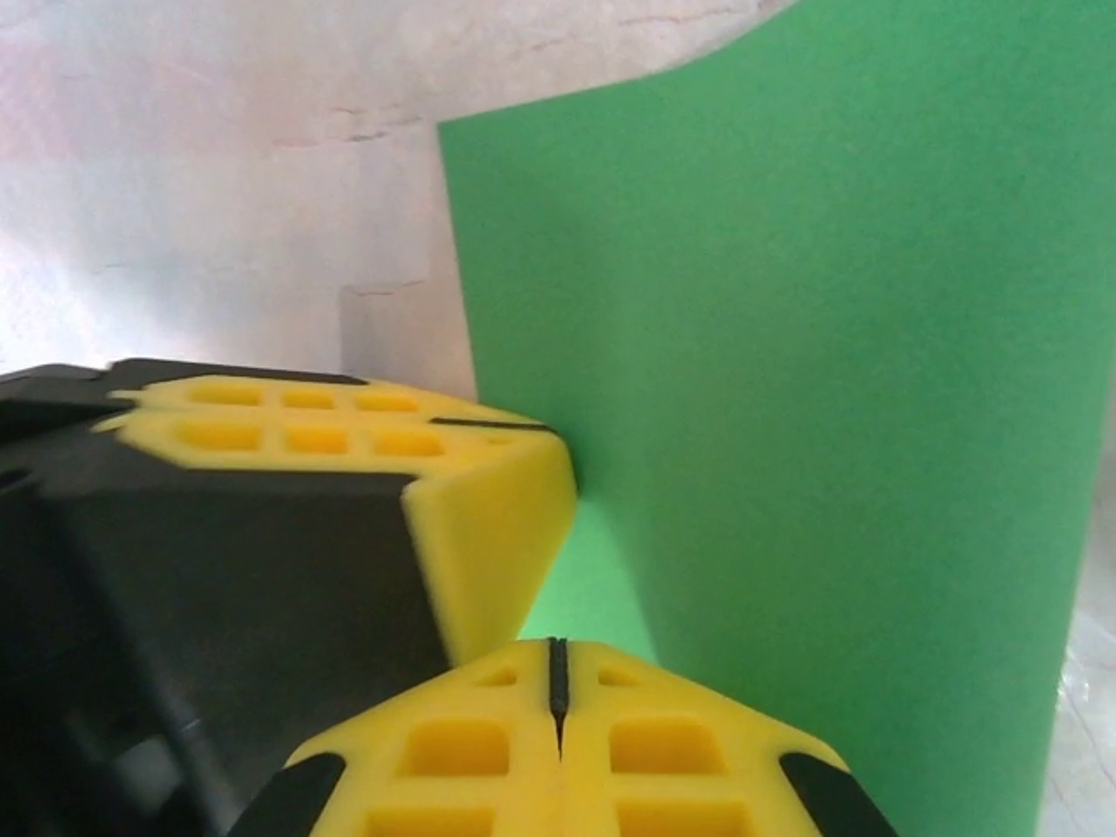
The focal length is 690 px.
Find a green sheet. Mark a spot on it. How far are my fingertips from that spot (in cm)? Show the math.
Where the fingertips would meet: pixel (560, 679), depth: about 9.3 cm
Green sheet: pixel (796, 274), depth: about 9.1 cm
Ahead = object depth - fingertip depth = 9.1 - 9.3 = -0.2 cm
Right of the fingertips: about 3.1 cm
Down from the fingertips: about -5.4 cm
Straight-line distance = sqrt(ahead^2 + right^2 + down^2) = sqrt((-0.2)^2 + 3.1^2 + (-5.4)^2) = 6.2 cm
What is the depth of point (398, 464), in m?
0.087
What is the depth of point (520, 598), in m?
0.100
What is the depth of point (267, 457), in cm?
8.2
